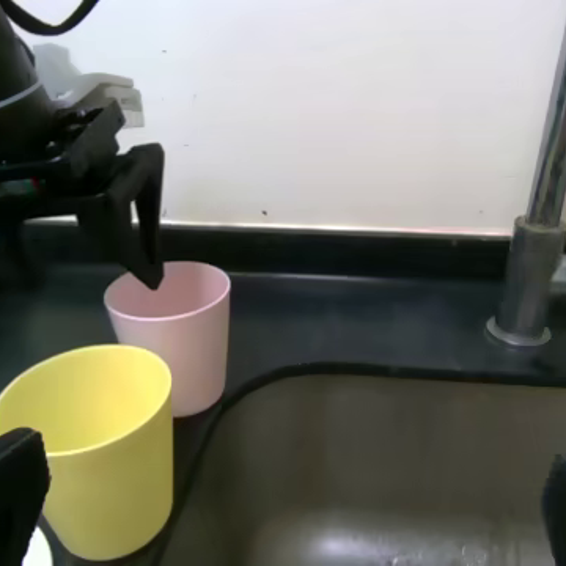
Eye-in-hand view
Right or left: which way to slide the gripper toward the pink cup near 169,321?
Left, as far as I can tell.
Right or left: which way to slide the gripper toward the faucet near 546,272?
Right, as far as I can tell.
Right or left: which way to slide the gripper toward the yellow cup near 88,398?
Left, as far as I can tell.
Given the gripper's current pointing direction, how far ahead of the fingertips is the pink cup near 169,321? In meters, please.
0.178 m in the pointing direction.
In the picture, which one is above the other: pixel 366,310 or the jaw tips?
In the picture, pixel 366,310 is above the jaw tips.
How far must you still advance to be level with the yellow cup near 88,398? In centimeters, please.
Looks like 13.7 cm.
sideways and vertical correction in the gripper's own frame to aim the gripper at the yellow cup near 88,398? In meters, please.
Move the gripper 0.110 m to the left and 0.101 m down.
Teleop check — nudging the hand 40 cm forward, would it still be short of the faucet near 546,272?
Nope
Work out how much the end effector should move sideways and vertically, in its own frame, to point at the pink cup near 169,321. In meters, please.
To center the pink cup near 169,321 on the tool axis, the gripper moves 0.075 m to the left and 0.079 m down.
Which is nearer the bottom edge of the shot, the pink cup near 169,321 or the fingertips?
The fingertips are nearer the bottom of the shot than the pink cup near 169,321.
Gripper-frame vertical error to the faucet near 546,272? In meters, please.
In the gripper's frame, the vertical correction needed to align with the faucet near 546,272 is 0.091 m down.
